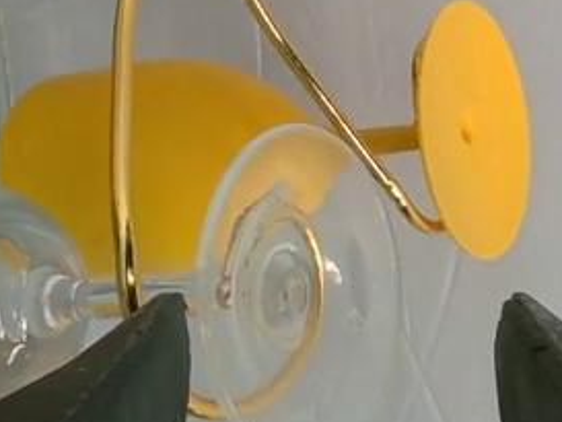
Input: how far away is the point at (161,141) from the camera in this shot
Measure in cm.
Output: 30.3 centimeters.
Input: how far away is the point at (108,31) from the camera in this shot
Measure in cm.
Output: 51.5 centimeters.
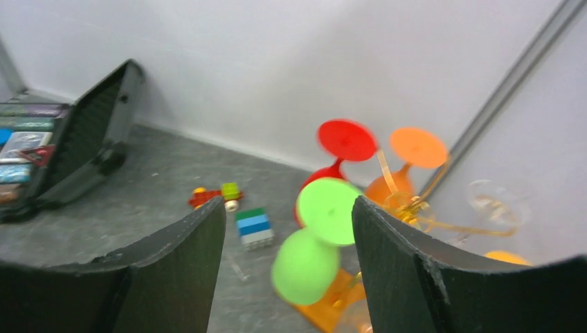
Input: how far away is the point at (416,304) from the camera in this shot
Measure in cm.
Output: 7.3 centimeters.
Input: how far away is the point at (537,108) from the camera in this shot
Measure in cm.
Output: 49.2 centimeters.
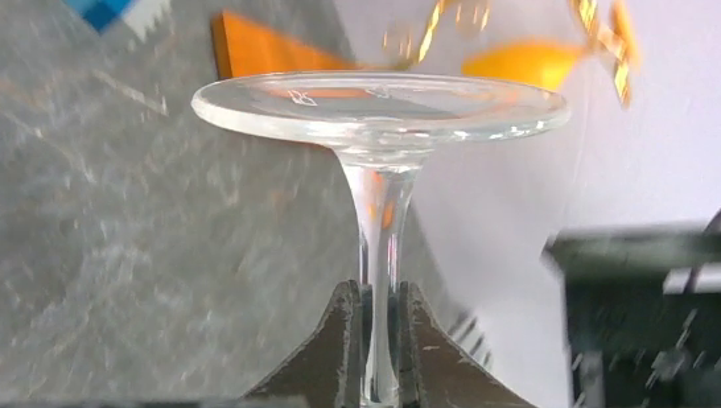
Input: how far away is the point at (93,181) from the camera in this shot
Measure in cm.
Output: 44.1 centimeters.
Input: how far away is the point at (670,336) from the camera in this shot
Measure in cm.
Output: 26.1 centimeters.
